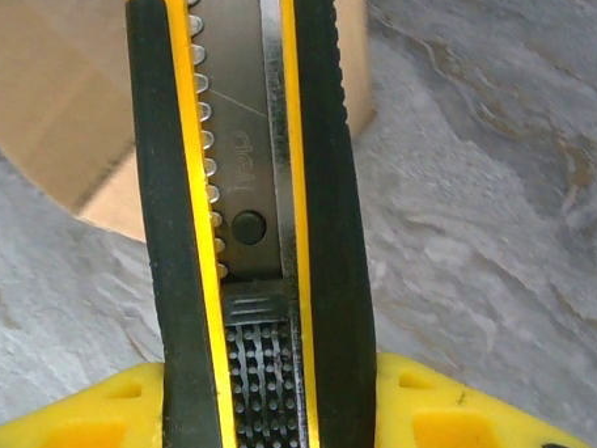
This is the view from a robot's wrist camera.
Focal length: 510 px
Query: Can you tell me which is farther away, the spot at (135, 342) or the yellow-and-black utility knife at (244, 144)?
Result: the spot at (135, 342)
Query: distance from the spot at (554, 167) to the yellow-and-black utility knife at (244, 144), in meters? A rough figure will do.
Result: 0.26 m
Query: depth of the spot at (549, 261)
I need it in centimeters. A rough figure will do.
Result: 28 cm
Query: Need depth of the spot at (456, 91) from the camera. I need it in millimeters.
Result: 310 mm
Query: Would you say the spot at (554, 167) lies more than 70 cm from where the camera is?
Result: no
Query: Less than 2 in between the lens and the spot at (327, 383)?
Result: no
